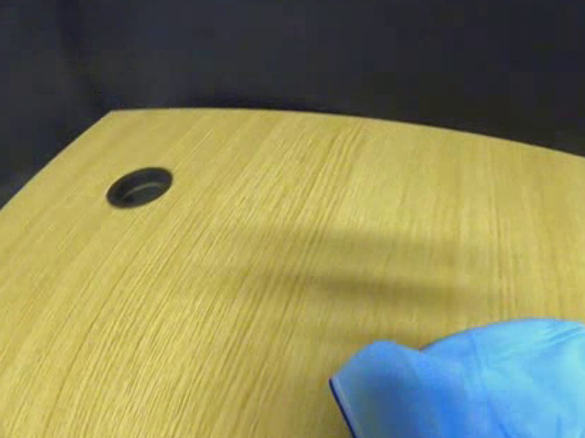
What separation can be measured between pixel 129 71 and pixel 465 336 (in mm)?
423

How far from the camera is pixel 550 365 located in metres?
0.190

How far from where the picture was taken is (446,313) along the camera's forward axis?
0.784 feet

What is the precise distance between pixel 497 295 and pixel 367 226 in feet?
0.338

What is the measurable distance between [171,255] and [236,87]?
0.685 feet

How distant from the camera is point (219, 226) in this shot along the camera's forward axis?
1.046ft

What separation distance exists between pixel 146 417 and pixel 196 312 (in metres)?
0.076

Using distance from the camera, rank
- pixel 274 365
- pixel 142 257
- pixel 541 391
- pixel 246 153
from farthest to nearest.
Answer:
pixel 246 153 > pixel 142 257 > pixel 274 365 > pixel 541 391

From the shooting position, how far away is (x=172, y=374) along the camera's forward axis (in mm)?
228

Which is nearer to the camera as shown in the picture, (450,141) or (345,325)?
(345,325)

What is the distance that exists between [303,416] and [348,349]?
0.156ft

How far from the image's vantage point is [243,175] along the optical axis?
36.6 cm

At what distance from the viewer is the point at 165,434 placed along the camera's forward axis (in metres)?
0.200

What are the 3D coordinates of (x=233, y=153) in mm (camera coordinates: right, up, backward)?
(-53, 65, -393)

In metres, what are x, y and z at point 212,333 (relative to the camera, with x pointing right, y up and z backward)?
(-0.047, -0.070, -0.247)

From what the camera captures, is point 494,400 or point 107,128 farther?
point 107,128

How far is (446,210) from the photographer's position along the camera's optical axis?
31.7cm

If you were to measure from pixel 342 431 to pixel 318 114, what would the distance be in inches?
13.38

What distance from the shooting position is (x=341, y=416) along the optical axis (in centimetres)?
19.9

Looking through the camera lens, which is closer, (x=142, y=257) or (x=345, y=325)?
(x=345, y=325)

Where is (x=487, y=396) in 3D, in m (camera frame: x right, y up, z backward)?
(0.090, -0.094, -0.183)

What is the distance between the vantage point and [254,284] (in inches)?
10.76

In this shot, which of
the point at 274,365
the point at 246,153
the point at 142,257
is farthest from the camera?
the point at 246,153
